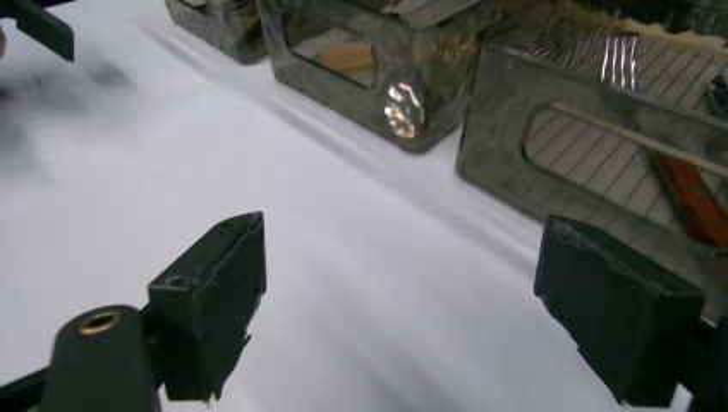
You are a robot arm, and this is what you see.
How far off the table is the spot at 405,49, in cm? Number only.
6.3
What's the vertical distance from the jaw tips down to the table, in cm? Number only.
5.8
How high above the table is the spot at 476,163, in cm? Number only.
1.7
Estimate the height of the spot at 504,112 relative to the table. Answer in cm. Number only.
5.1
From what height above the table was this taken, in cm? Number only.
14.8
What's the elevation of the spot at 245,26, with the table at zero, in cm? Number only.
3.0
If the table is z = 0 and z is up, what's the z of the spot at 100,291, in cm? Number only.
0.0
